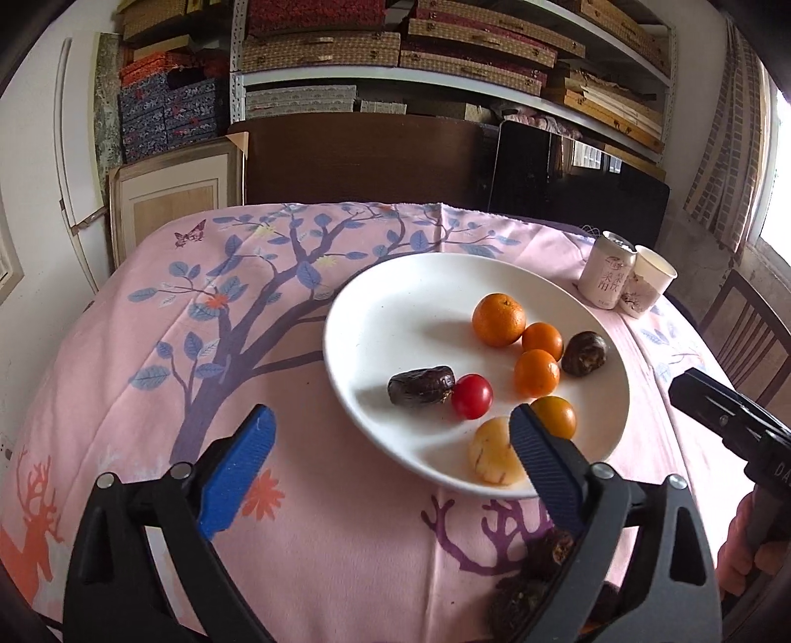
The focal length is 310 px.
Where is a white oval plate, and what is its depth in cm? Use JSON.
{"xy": [402, 315], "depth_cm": 27.3}
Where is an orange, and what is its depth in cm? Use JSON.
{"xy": [498, 315], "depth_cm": 23.3}
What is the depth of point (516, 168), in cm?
87.8
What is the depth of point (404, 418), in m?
0.19
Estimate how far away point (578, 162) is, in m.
0.85
